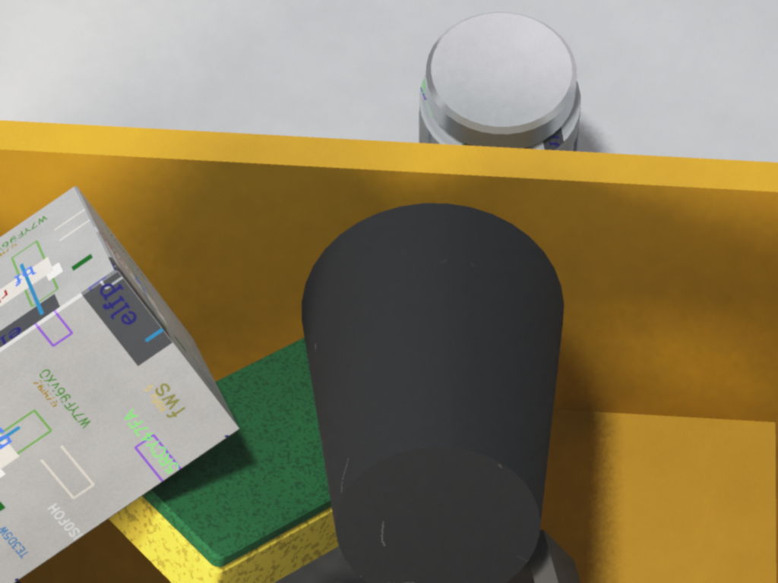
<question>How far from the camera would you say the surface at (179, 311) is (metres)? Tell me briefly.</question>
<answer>The surface at (179, 311) appears at a camera distance of 1.021 m.</answer>
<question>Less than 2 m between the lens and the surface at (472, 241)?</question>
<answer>yes</answer>
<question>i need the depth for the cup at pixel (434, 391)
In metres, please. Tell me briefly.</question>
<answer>From the lens, the cup at pixel (434, 391) is about 0.816 m away.</answer>
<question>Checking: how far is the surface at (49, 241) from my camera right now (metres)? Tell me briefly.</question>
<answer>Along the camera's viewing axis, the surface at (49, 241) is 0.858 m out.</answer>
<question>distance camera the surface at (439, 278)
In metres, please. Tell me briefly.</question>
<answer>The surface at (439, 278) sits 0.855 m from the camera.</answer>
